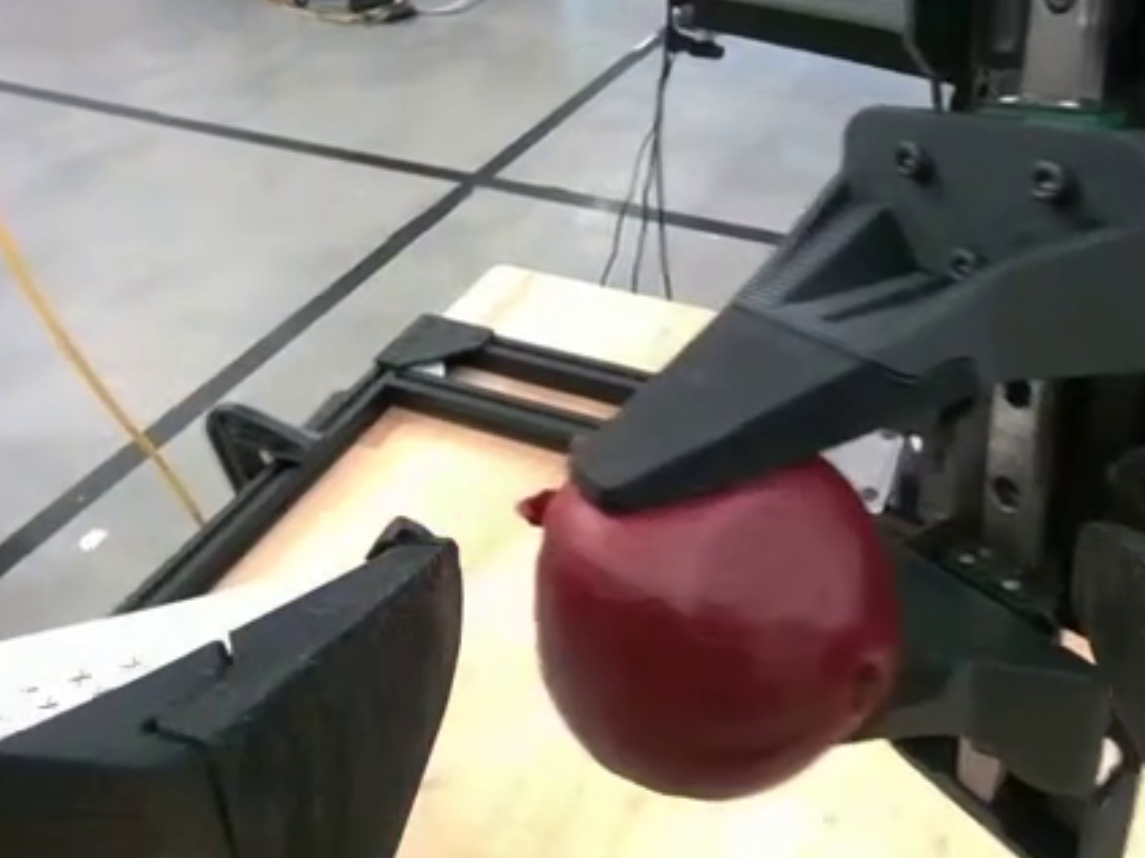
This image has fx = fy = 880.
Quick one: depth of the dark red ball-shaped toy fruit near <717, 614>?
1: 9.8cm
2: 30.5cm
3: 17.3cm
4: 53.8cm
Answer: 1
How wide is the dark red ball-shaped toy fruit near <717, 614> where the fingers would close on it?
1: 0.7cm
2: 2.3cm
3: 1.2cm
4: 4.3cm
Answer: 4
